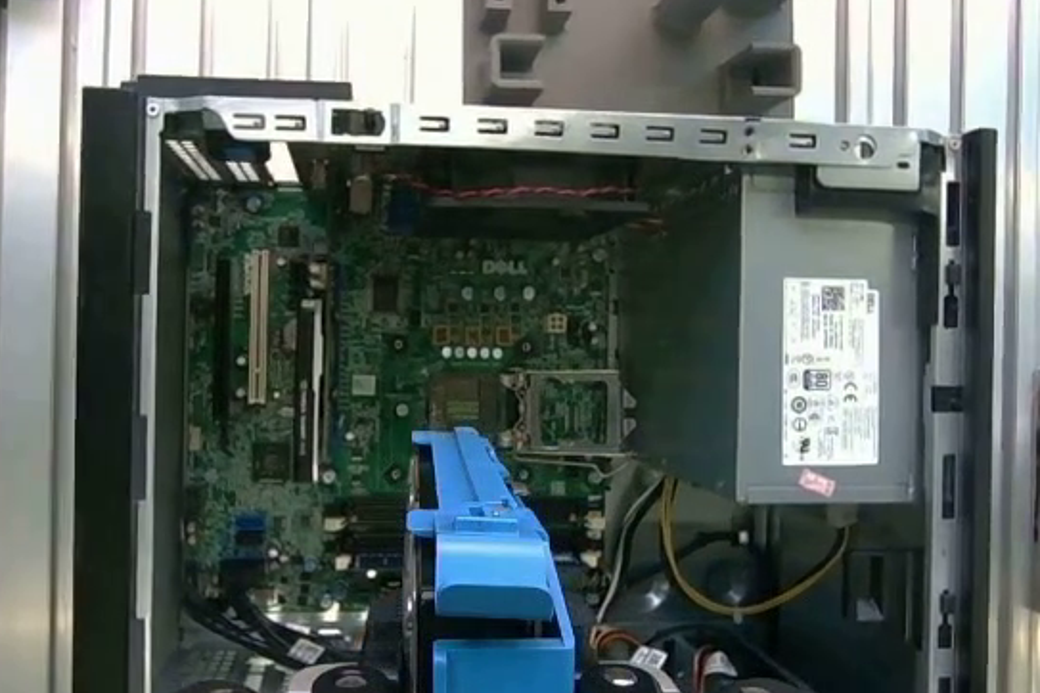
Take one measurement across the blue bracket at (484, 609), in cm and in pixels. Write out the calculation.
Physical size ~ 2.0 cm
Edge pixels: (437, 614), (563, 601)
Size in pixels = sqrt((563 - 437)**2 + (614 - 601)**2) = 127 px
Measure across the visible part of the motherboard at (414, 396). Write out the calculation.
Physical size ~ 24.7 cm
Edge pixels: (188, 396), (625, 396)
Size in pixels = 625 - 188 = 437 px
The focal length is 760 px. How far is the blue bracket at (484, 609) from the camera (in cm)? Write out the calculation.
Depth = focal length * physical size / size in pixels = 760 * 2.0 / 127 = 12.0 cm
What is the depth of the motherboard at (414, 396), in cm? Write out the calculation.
Depth = focal length * physical size / size in pixels = 760 * 24.7 / 437 = 43.0 cm
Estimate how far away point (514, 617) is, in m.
0.118
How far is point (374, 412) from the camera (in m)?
0.440
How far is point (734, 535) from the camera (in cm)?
46.7
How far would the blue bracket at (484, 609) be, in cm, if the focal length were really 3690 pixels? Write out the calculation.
Depth = focal length * physical size / size in pixels = 3690 * 2.0 / 127 = 58.1 cm
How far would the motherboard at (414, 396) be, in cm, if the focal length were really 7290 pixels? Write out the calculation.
Depth = focal length * physical size / size in pixels = 7290 * 24.7 / 437 = 412.0 cm
